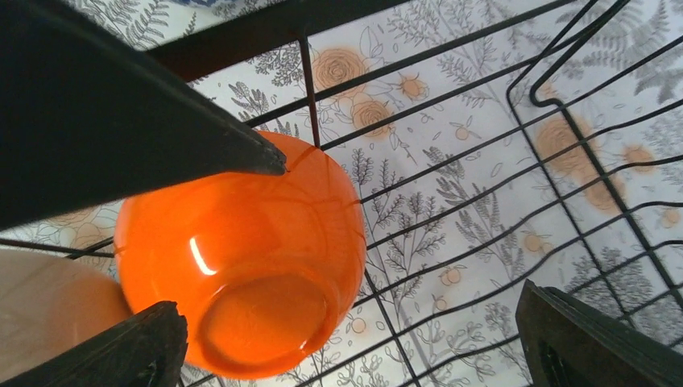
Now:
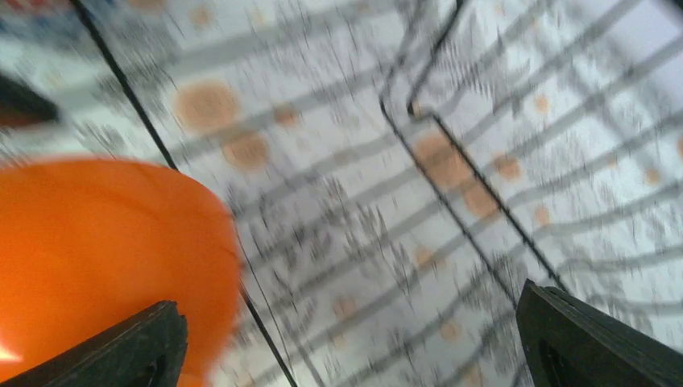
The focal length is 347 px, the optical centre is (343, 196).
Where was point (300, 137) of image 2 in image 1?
[425, 112]
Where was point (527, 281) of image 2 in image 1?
[638, 284]
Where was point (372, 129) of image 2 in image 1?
[495, 112]
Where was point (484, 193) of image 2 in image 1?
[606, 187]
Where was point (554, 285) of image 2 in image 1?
[669, 292]
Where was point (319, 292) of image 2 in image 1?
[428, 260]
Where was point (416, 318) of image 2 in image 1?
[515, 299]
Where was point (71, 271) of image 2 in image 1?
[286, 230]
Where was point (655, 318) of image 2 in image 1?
out of view
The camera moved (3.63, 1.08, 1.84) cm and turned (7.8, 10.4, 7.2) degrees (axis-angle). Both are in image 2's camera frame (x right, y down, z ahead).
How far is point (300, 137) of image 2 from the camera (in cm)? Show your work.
Match in image 1: (425, 112)
Lens distortion: small
Without the rotation = (425, 112) rotated by (-7.8, -10.4, -7.2) degrees = (352, 157)
Shift in x = 352 − 300 = 52 px
Pixels from centre = 352 − 343 = 9 px
Depth = (focal length × move right − pixels from centre × move ahead) ÷ shift = (347 × 3.63 − 9 × 1.84) ÷ 52 = (1259.61 − 16.56) ÷ 52 = 1243.05 ÷ 52 = 23.9 cm
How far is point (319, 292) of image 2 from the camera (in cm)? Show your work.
Match in image 1: (428, 260)
Lens distortion: small
Without the rotation = (428, 260) rotated by (-7.8, -10.4, -7.2) degrees = (375, 300)
Shift in x = 375 − 319 = 56 px
Pixels from centre = 375 − 343 = 32 px
Depth = (focal length × move right − pixels from centre × move ahead) ÷ shift = (347 × 3.63 − 32 × 1.84) ÷ 56 = (1259.61 − 58.88) ÷ 56 = 1200.73 ÷ 56 = 21.4 cm
